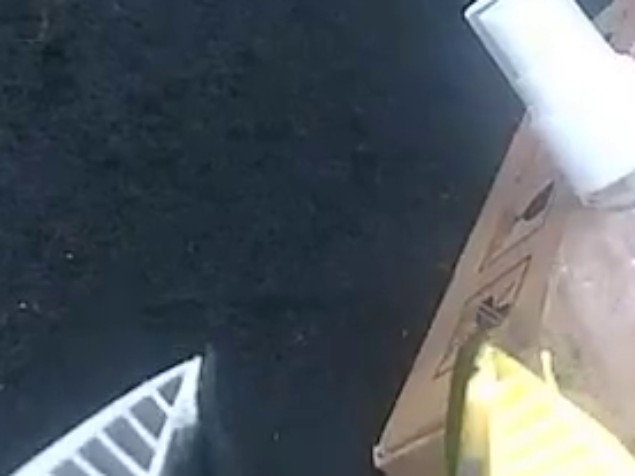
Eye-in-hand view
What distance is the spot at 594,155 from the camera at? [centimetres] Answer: 19.0 centimetres
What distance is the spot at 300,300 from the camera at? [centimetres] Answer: 22.3 centimetres
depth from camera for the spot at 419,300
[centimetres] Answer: 24.0 centimetres
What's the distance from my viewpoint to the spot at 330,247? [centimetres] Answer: 23.4 centimetres
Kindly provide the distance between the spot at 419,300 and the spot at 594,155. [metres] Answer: 0.064 metres
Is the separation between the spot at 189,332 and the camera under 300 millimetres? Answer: yes
